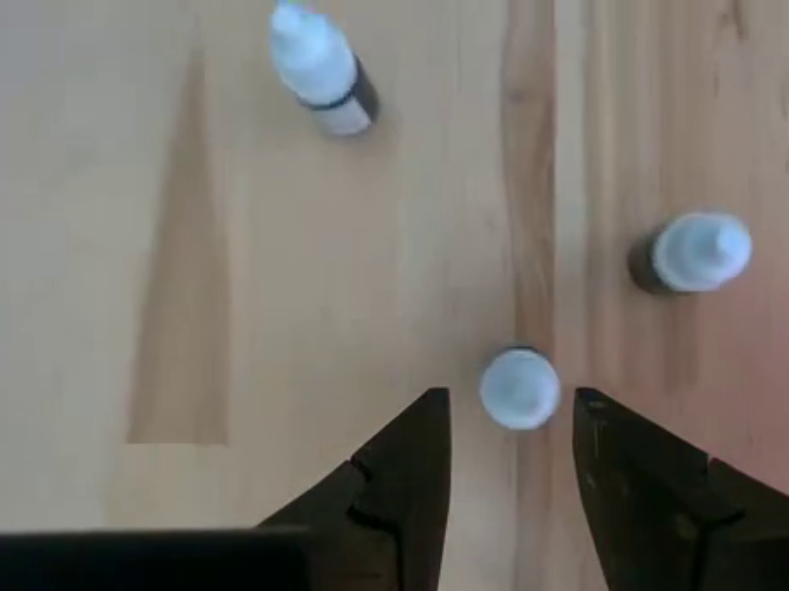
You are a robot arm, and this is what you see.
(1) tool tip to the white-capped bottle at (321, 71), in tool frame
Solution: left 4.3 cm, up 6.2 cm and forward 4.1 cm
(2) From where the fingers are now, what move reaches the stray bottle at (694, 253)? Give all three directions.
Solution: right 3.8 cm, up 2.6 cm and forward 1.9 cm
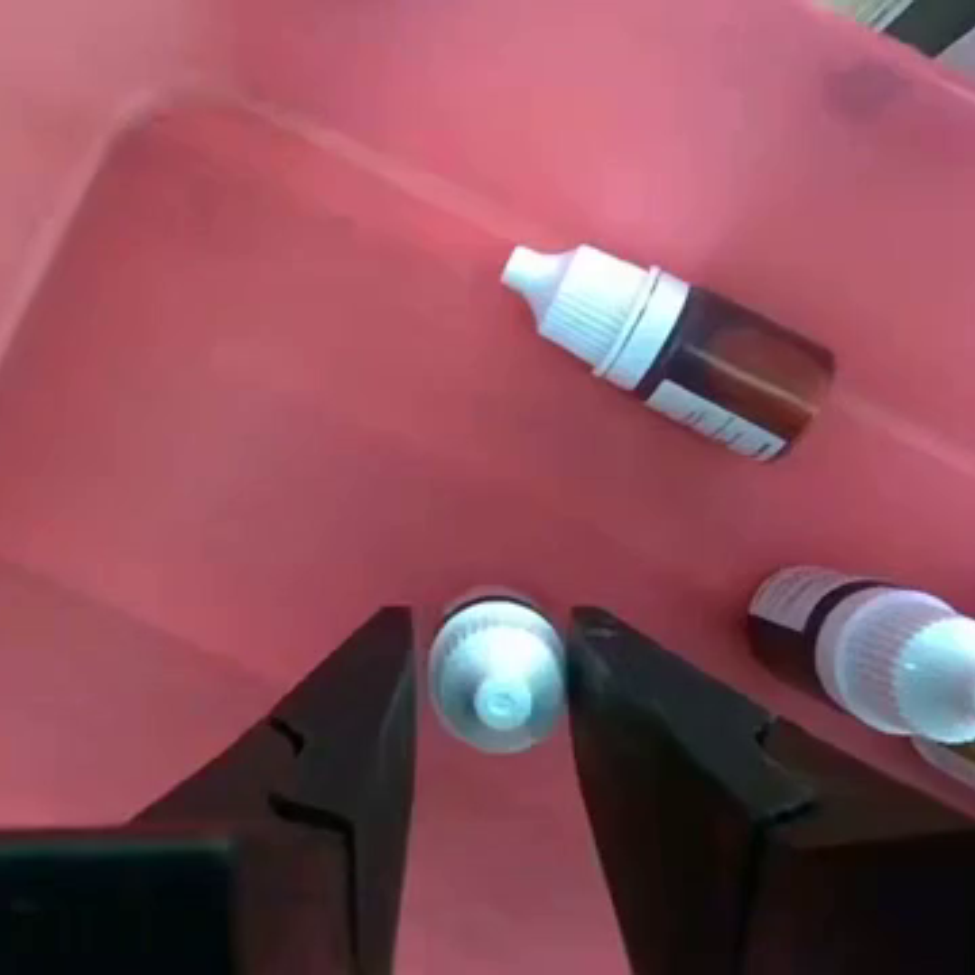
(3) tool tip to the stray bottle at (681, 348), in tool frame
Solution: right 2.7 cm, up 3.1 cm and forward 2.7 cm
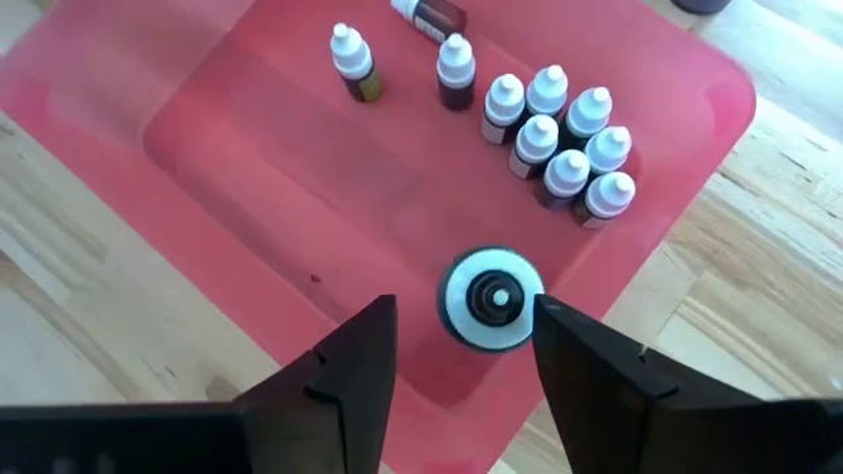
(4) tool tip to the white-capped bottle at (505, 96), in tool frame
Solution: right 2.2 cm, up 4.8 cm and forward 9.8 cm
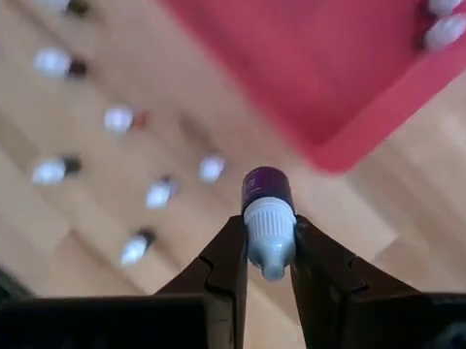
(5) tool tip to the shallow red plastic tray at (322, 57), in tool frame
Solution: right 5.8 cm, up 5.6 cm and forward 18.2 cm
